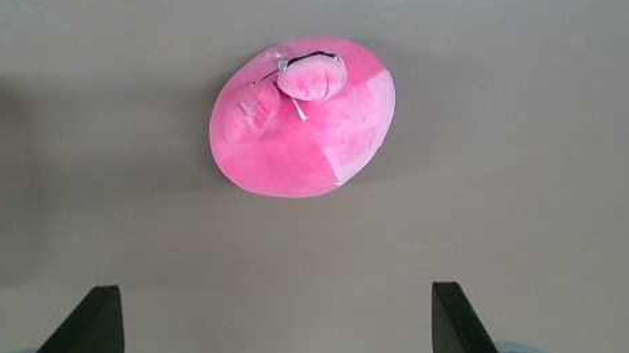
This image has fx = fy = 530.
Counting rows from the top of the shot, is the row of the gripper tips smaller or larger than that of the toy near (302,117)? The row number is larger for the gripper tips.
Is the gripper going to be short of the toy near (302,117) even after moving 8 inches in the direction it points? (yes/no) yes
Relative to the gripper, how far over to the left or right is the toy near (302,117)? Roughly 0.2 inches right.
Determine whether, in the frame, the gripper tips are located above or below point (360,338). The gripper tips appear above point (360,338) in the frame.
